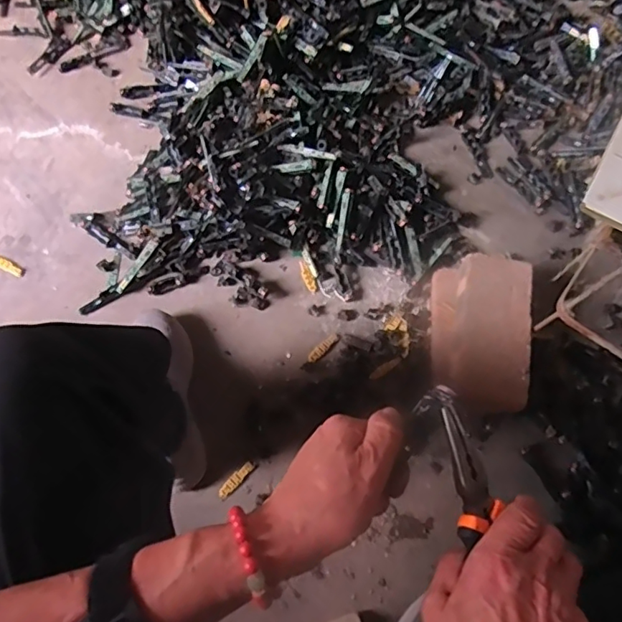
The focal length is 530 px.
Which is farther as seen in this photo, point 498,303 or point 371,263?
point 371,263

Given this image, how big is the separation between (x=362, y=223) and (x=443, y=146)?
9.10 inches

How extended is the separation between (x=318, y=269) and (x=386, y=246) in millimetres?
115

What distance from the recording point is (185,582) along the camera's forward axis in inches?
10.45

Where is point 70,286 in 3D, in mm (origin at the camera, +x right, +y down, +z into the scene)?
(-375, -38, 829)

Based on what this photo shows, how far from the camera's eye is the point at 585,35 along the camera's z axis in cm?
97.1

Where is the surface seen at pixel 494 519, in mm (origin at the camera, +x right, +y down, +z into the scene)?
(116, 132, 337)

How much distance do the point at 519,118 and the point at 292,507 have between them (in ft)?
2.917

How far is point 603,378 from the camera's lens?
804 mm

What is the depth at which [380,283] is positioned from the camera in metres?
0.854

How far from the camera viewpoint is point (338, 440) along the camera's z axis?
31.1 centimetres

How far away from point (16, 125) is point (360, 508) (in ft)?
2.990

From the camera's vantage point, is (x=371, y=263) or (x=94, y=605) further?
(x=371, y=263)

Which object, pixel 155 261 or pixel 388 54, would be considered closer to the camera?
pixel 155 261

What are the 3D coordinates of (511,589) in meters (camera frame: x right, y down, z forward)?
(0.111, 0.155, 0.296)

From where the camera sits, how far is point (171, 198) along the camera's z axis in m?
0.831

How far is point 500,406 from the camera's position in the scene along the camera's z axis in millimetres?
736

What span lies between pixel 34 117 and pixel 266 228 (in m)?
0.454

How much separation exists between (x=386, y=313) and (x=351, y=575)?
0.376 meters

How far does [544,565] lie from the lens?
31.1cm

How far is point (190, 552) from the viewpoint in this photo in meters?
0.270

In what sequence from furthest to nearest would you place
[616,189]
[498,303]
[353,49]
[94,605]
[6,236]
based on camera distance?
[353,49] > [6,236] > [498,303] > [616,189] > [94,605]

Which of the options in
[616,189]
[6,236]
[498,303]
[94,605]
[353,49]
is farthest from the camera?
[353,49]
